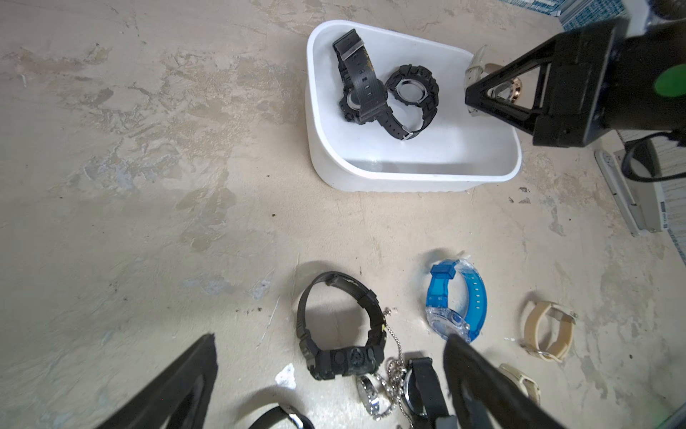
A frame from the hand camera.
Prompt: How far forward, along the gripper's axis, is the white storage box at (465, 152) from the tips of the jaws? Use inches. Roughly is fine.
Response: The white storage box at (465, 152) is 10 inches ahead.

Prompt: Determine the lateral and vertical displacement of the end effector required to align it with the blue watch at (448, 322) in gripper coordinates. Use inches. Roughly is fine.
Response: The in-plane displacement from the gripper axis to the blue watch at (448, 322) amounts to 4 inches to the right and 4 inches down.

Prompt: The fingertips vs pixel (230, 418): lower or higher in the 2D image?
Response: The fingertips are higher in the 2D image.

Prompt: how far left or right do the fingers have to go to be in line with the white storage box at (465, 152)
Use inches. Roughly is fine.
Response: Looks like 7 inches to the right.

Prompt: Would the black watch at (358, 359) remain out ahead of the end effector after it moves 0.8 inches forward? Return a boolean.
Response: true

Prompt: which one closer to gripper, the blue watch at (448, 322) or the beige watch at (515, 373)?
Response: The closer one is the blue watch.

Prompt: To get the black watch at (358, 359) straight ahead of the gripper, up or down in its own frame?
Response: For pointing at the black watch at (358, 359), the required vertical shift in the gripper's own frame is down.

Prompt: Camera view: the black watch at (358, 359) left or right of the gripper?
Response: Easy: right.

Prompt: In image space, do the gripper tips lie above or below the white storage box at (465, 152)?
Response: In the shot, the gripper tips are below the white storage box at (465, 152).

